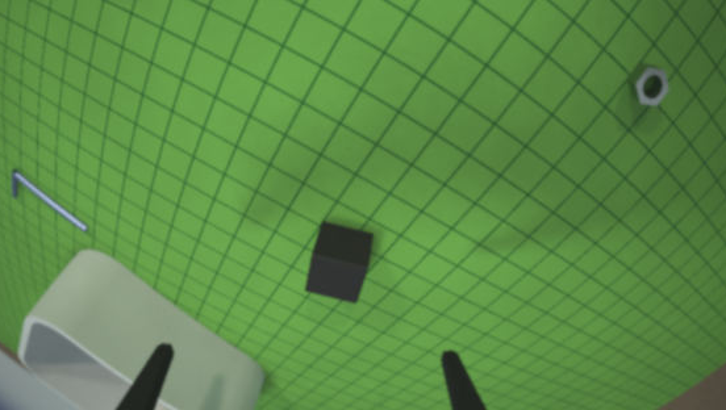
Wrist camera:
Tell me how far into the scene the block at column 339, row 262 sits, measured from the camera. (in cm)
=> 14.4 cm.
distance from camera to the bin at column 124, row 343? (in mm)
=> 175 mm.
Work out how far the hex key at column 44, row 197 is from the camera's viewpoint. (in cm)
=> 17.3 cm.
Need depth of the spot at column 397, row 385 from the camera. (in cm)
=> 23.1 cm.
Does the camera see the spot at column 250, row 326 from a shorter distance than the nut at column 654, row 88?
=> No.
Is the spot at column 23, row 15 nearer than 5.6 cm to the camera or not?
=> No.
